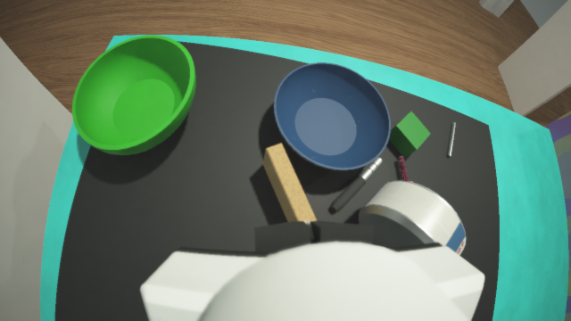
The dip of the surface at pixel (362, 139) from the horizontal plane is 42°.
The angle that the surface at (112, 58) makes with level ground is 82°.
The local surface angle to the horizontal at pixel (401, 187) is 60°.
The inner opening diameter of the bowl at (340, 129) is 0.102 m.
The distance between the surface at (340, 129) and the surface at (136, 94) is 0.204 m.
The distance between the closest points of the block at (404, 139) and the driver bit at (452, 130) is 0.043 m.
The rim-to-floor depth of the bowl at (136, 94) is 0.038 m.
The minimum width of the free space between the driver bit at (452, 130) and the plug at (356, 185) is 0.096 m.
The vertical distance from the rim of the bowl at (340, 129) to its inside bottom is 0.028 m.
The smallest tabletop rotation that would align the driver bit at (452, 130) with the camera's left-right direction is 62°.
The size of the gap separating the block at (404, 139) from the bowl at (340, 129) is 0.016 m.
